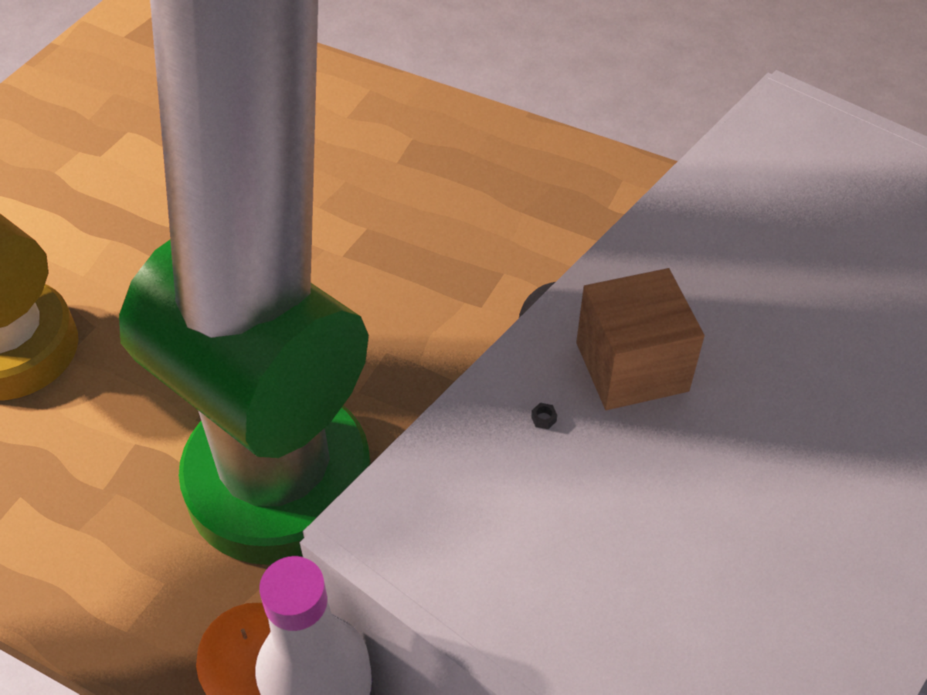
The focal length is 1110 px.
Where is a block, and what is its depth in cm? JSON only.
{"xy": [638, 338], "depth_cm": 60.1}
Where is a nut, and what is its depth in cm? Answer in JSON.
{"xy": [546, 410], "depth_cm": 63.1}
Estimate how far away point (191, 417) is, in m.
0.857
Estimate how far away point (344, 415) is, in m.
0.816
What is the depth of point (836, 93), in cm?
219.8
